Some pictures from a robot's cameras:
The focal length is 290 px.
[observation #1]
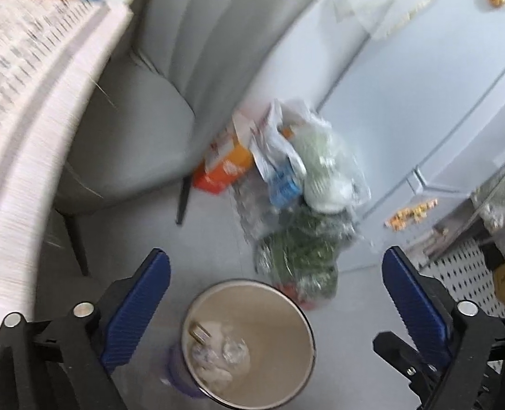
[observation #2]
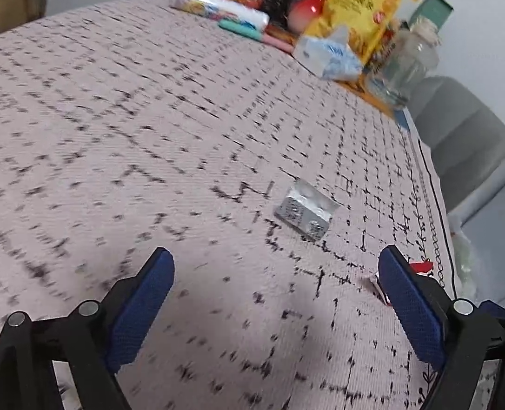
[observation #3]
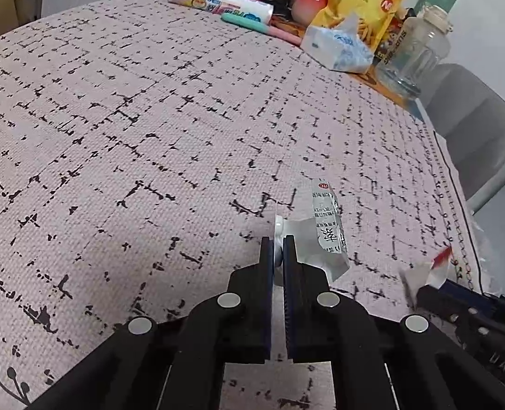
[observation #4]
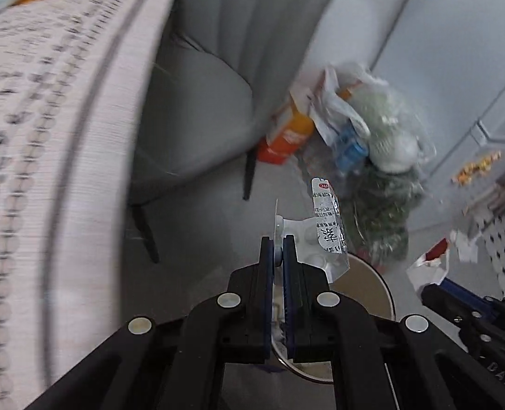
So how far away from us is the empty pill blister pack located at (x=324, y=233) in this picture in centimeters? 15.2
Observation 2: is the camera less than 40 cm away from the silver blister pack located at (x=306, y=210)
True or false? True
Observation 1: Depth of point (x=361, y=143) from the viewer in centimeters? 87.1
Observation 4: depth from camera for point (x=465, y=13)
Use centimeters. 47.6
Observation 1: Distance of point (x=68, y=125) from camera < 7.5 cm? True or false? False
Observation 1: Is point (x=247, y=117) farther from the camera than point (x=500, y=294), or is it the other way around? point (x=500, y=294)
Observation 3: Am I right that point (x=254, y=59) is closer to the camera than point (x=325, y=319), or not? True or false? False
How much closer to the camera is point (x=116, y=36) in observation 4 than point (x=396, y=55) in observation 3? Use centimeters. 30.0
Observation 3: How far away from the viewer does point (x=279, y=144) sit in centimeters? 25.7
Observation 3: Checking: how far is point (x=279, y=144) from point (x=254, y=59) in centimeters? 18.0
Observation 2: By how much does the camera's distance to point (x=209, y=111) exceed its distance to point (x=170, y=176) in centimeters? 7.0
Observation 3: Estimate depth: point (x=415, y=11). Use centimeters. 63.5
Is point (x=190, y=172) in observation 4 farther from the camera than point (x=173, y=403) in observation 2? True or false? True
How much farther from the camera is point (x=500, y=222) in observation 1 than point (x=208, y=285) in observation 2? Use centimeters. 81.0
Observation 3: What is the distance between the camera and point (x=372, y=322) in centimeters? 6.8
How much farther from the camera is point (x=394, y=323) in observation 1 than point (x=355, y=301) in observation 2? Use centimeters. 94.6
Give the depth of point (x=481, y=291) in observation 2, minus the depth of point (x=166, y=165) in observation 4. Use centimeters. 31.0
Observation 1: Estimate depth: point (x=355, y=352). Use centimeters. 99.2
